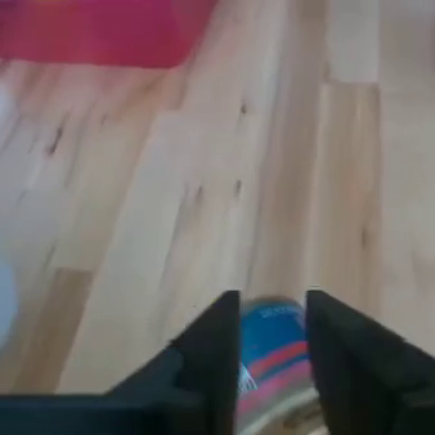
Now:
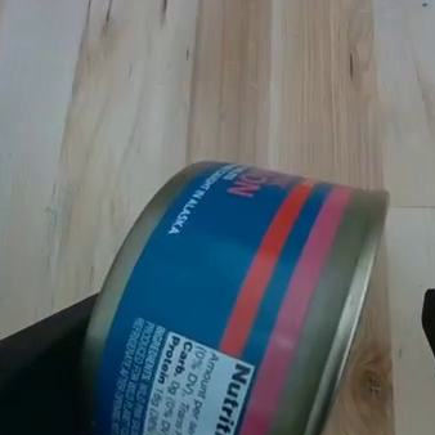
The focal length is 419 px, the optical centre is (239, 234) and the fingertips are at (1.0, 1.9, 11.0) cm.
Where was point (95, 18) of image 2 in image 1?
[191, 191]
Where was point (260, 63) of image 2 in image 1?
[301, 230]
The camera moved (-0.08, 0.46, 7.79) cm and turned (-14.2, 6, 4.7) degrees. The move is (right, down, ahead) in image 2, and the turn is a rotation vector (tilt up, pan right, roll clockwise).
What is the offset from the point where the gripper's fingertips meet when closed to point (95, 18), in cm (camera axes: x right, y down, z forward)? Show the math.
In image 1: (191, 191)
Lens distortion: small
With the camera's turn undone = (191, 191) rotated by (14.2, -6, -4.7) degrees = (133, 86)
Shift in y = 86 - 18 = 68 px
Pixels from centre = 86 - 234 = -148 px
Depth = (focal length * move down - pixels from centre * move ahead) / shift = (419 * 0.46 - (-148) * 7.79) / 68 = (192.74 - (-1152.92)) / 68 = 1345.66 / 68 = 19.8 cm
Right of the camera = (x - centre x) * depth / focal length = (95 - 239) * 19.8 / 419 = -6.8 cm
Down from the camera = (y - centre y) * depth / focal length = (18 - 234) * 19.8 / 419 = -10.2 cm
Offset = (right, down, depth) - fingertips = (-6.8, -10.2, 19.8) - (1.0, 1.9, 11.0) = (-7.8, -12.1, 8.8) cm
Between the fingers? no
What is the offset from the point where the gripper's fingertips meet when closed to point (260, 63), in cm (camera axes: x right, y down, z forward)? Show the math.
In image 1: (301, 230)
Lens distortion: small
With the camera's turn undone = (301, 230) rotated by (14.2, -6, -4.7) degrees = (253, 121)
Shift in y = 121 - 63 = 58 px
Pixels from centre = 121 - 234 = -113 px
Depth = (focal length * move down - pixels from centre * move ahead) / shift = (419 * 0.46 - (-113) * 7.79) / 58 = (192.74 - (-880.27)) / 58 = 1073.01 / 58 = 18.5 cm
Right of the camera = (x - centre x) * depth / focal length = (260 - 239) * 18.5 / 419 = 0.9 cm
Down from the camera = (y - centre y) * depth / focal length = (63 - 234) * 18.5 / 419 = -7.6 cm
Offset = (right, down, depth) - fingertips = (0.9, -7.6, 18.5) - (1.0, 1.9, 11.0) = (-0.1, -9.5, 7.5) cm
Between the fingers? no
